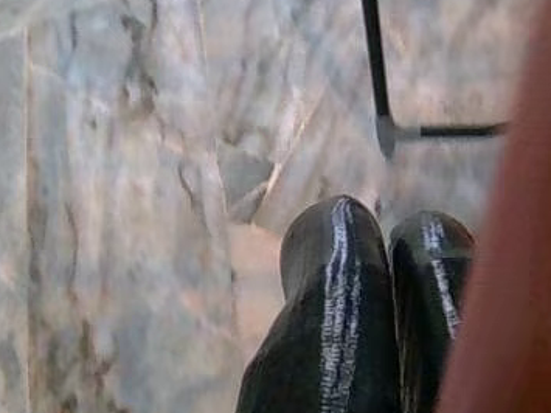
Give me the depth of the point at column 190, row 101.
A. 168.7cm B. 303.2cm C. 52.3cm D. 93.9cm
D
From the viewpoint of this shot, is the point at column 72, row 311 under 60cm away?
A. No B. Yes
A
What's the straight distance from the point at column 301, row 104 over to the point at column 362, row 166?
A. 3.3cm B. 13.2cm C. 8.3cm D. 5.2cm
B
